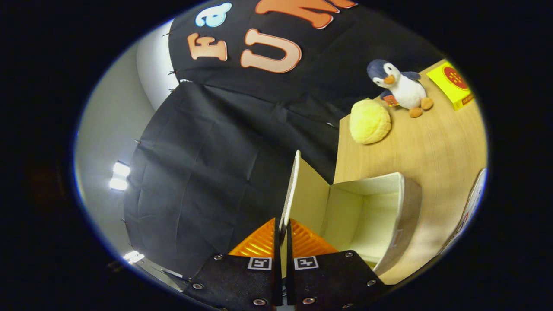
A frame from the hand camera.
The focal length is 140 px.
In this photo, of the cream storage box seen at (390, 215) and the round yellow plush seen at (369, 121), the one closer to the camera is the cream storage box.
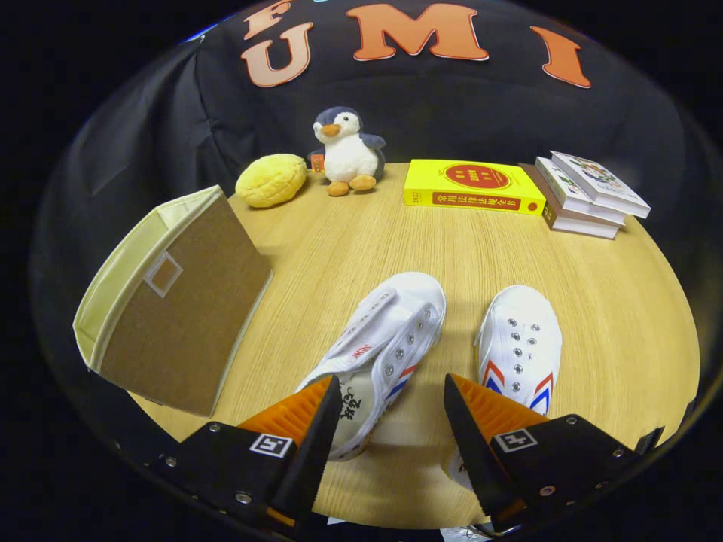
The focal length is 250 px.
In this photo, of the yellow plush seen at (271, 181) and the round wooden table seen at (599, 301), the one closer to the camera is the round wooden table.
